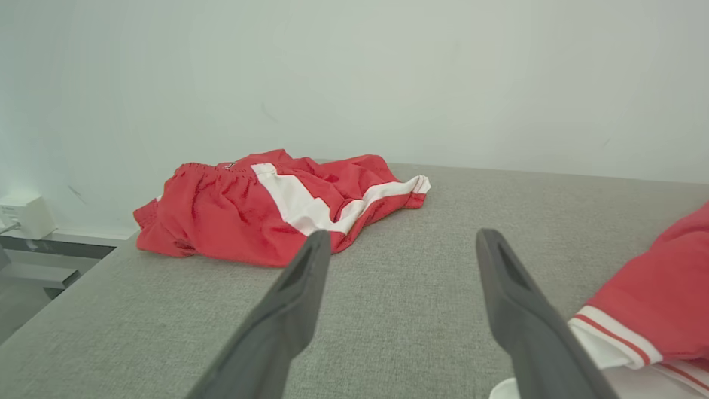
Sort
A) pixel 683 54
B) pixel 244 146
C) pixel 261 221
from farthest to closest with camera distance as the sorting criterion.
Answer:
pixel 244 146 → pixel 683 54 → pixel 261 221

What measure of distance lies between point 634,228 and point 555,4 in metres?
0.351

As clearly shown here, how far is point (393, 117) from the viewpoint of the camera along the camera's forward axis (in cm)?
59.5

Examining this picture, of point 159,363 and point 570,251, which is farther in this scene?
point 570,251

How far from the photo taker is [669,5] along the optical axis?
448 mm

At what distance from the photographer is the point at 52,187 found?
2.610 feet

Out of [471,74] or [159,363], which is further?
[471,74]

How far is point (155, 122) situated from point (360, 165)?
1.515ft

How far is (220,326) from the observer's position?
247 millimetres

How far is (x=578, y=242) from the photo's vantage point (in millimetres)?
284

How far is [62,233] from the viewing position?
84.5 centimetres

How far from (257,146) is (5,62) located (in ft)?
1.565

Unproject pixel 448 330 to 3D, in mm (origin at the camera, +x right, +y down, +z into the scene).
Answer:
(59, 82, 222)

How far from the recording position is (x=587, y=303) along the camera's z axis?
0.659 ft

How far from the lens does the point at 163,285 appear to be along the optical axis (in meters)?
0.291

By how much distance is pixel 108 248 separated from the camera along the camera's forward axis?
2.696ft

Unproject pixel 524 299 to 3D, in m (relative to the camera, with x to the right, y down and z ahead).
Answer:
(0.037, 0.022, 0.075)

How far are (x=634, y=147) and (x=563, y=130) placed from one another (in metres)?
0.121

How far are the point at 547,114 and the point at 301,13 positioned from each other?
406 millimetres

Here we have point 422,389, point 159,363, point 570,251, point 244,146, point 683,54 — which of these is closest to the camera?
point 422,389

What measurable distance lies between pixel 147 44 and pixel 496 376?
2.262 feet

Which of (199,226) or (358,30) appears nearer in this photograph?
(199,226)

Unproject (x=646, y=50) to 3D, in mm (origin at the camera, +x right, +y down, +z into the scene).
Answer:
(421, -217, 477)
